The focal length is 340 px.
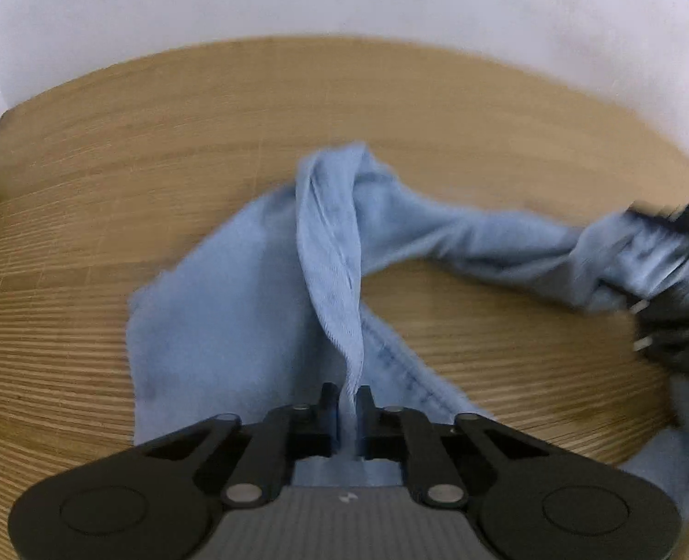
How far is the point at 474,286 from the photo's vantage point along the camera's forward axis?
21.8 cm

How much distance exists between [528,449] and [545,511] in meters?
0.03

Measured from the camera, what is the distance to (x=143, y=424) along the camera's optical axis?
15.3 cm

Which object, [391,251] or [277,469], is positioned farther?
[391,251]

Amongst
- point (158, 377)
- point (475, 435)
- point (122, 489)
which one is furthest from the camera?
point (158, 377)

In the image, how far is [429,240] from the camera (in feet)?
0.65

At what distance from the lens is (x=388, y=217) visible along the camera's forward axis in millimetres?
196

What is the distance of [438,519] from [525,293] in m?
0.21

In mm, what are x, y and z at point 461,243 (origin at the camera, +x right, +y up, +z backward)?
(70, 22, -197)

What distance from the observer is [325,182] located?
181 mm

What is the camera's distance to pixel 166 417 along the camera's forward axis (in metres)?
0.15

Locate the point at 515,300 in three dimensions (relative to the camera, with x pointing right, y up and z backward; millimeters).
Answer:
(118, -13, -215)

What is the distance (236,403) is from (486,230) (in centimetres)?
16.8

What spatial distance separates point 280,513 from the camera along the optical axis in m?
0.05

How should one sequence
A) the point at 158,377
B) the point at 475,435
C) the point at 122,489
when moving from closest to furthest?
the point at 122,489 < the point at 475,435 < the point at 158,377

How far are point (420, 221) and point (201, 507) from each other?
180 millimetres

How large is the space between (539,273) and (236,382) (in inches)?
7.35

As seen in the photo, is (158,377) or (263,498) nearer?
(263,498)

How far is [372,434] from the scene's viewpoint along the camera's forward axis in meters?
0.09

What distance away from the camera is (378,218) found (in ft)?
0.64

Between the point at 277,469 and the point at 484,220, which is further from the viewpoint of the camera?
the point at 484,220

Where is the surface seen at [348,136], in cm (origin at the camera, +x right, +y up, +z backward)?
(0.3, 12.3, -27.6)

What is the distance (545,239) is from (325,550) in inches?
8.19
